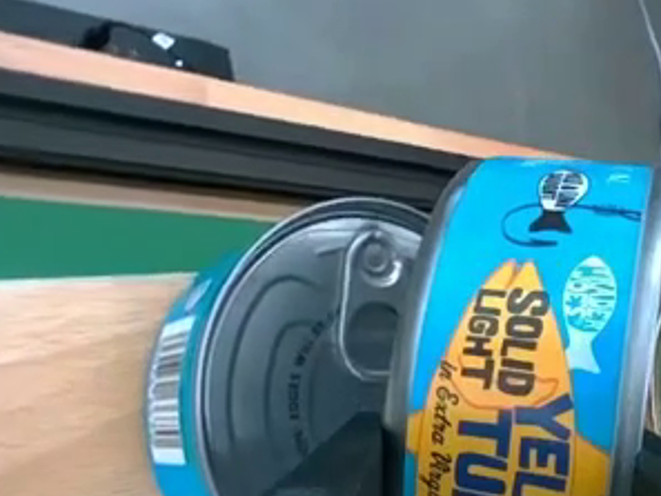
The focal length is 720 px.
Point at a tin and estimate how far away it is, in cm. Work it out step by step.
Location: (521, 363)
Edge pixels: (391, 381), (642, 417)
Apparent size = sqrt((642 - 391)^2 + (417 - 381)^2) = 254 px
True size ≈ 3.2 cm
Depth = focal length * true size / apparent size = 720 * 3.2 / 254 = 9.1 cm
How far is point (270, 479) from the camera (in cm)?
12.9
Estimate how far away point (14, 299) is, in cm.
13.1
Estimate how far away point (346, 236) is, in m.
0.15
